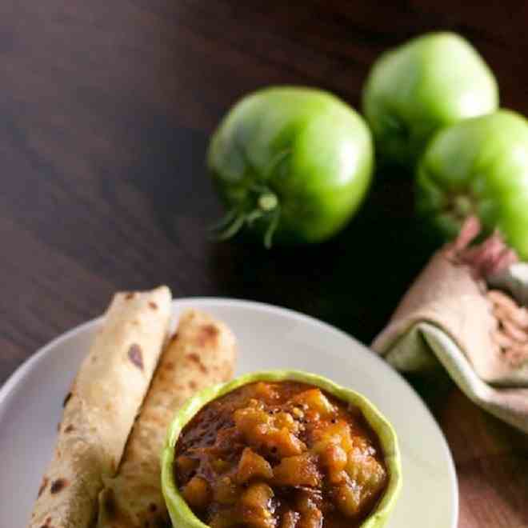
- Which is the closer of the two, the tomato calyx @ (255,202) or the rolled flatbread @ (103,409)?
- The rolled flatbread is closer.
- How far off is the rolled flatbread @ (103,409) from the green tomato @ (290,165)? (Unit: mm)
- approx 158 millimetres
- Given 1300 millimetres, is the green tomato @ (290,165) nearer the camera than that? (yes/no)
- yes
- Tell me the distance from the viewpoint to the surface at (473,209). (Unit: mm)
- It's about 709 millimetres away.
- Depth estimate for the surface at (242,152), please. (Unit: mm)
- Roughly 716 millimetres.
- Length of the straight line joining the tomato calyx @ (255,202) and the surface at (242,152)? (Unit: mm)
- It comes to 24 millimetres.
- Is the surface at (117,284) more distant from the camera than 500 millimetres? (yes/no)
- yes
